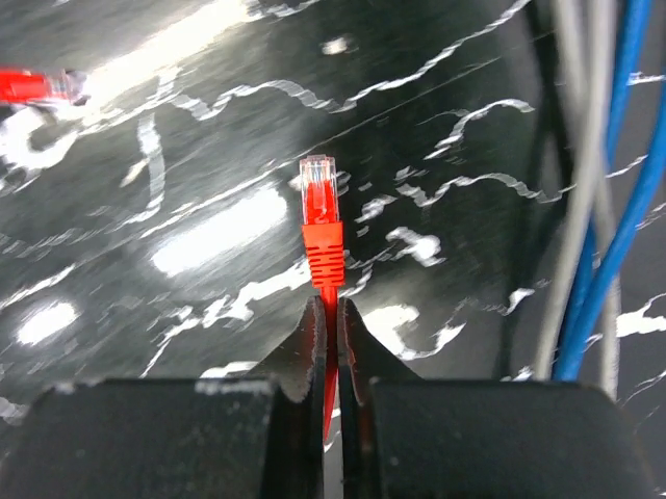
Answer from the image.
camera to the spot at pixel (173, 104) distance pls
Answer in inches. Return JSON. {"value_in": 5.9}
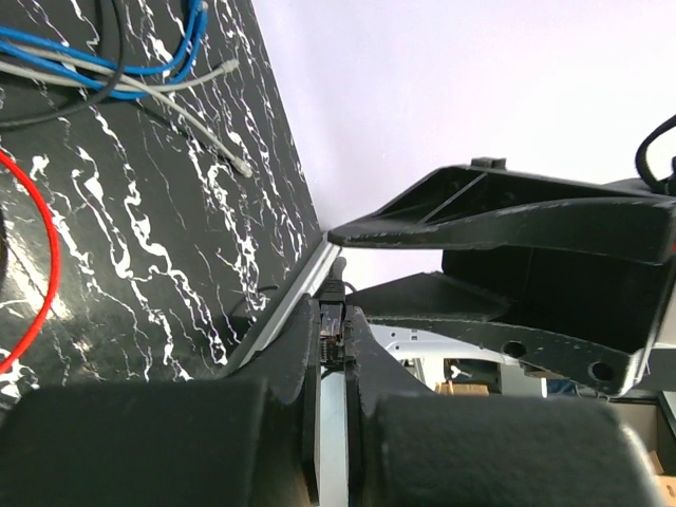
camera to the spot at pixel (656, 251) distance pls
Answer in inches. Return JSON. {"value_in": 5.5}
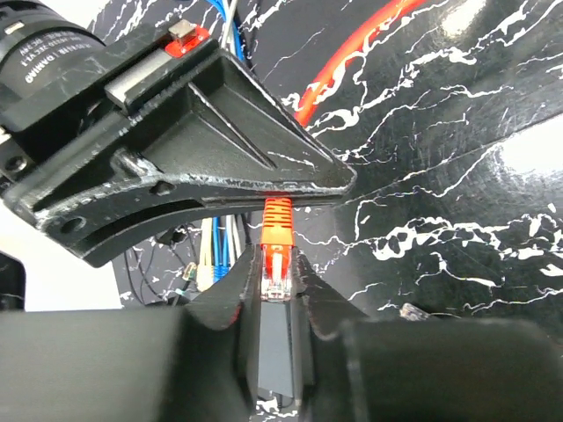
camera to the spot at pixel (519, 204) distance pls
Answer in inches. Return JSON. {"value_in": 9.9}
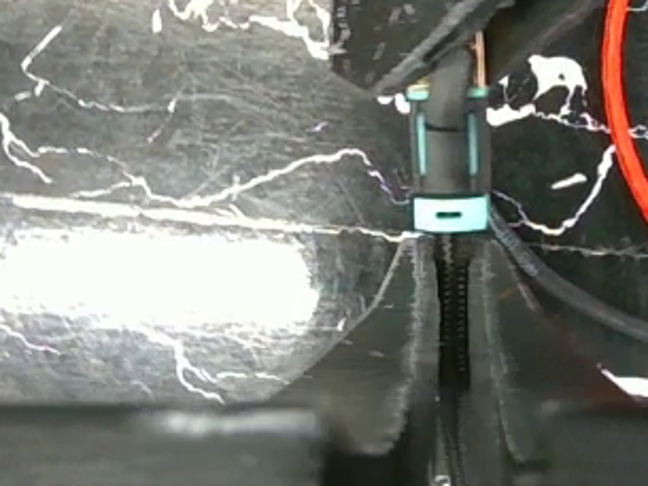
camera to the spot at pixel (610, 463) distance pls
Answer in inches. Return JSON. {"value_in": 1.6}
